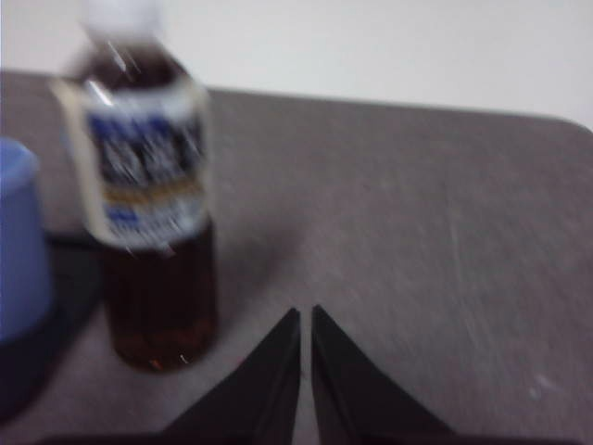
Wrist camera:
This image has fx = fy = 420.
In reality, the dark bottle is 5.7cm wide.
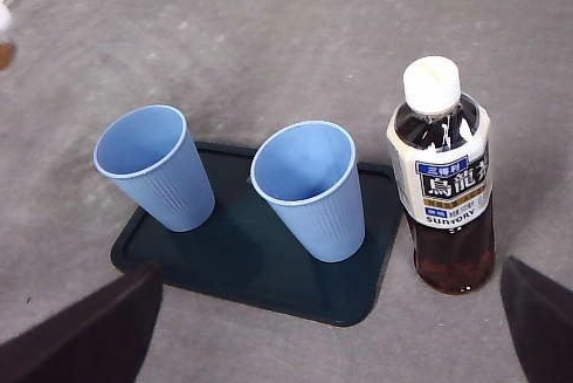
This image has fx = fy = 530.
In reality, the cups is 7.8cm wide.
